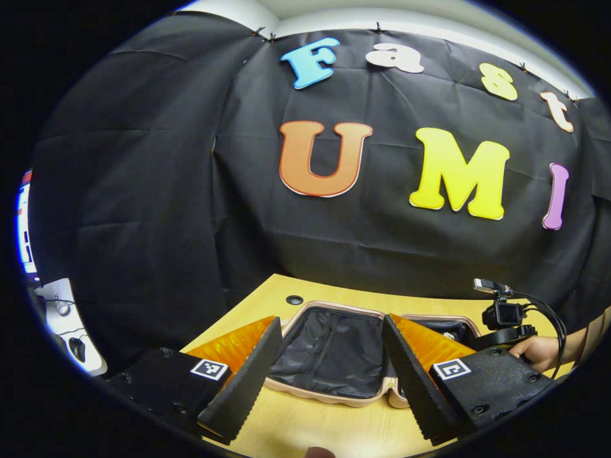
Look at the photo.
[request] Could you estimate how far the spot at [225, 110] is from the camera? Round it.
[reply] Around 63 centimetres.
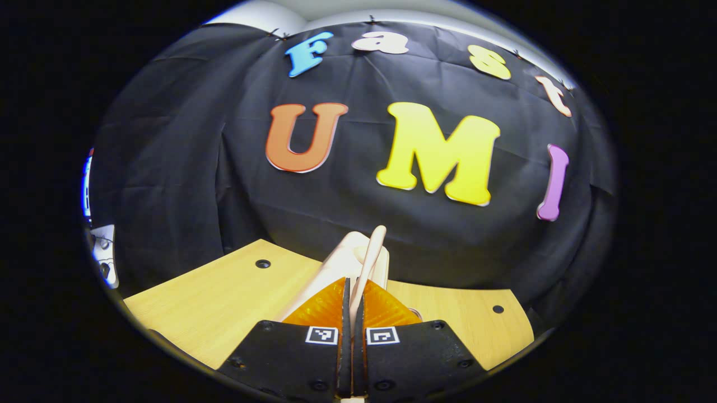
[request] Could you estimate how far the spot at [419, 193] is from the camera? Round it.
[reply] Around 46 centimetres.
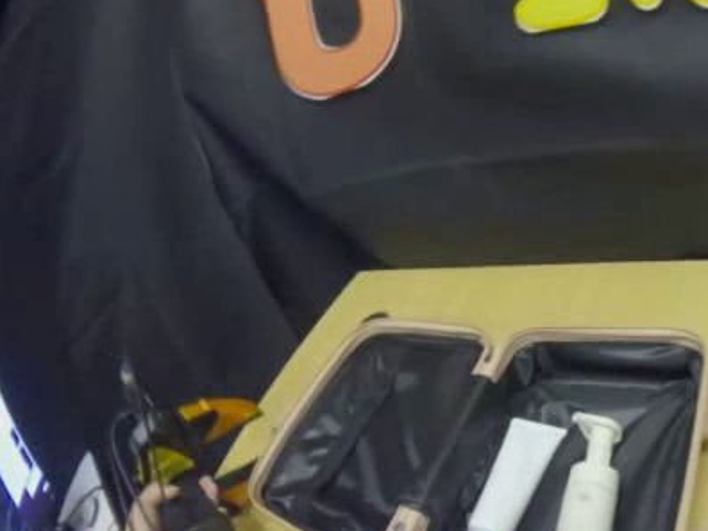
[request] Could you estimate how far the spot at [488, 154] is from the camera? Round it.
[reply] Around 76 centimetres.
